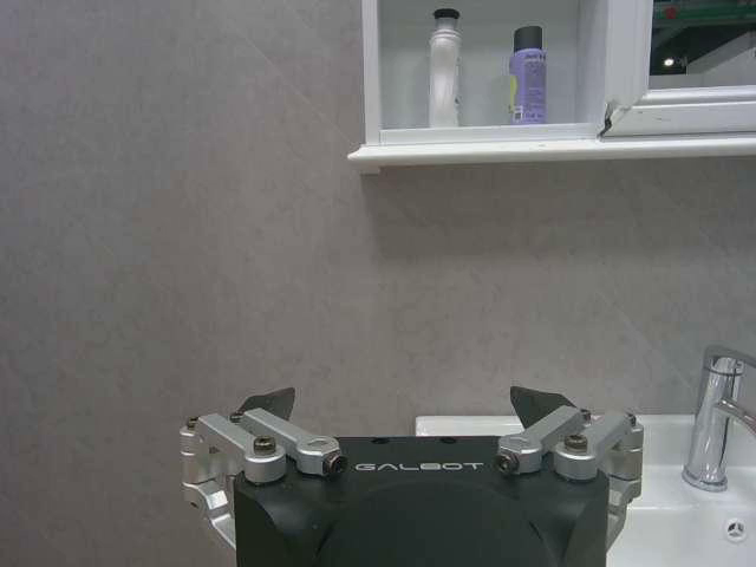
The longest measurement of the purple bottle at column 528, row 58 is around 11.7cm.
Edge to edge, the purple bottle at column 528, row 58 spans 4.2cm.
Taking depth into account, the purple bottle at column 528, row 58 and the white bottle at column 444, row 40 are 10.4cm apart.
Along the camera's viewing axis, the white bottle at column 444, row 40 is 56.7cm out.
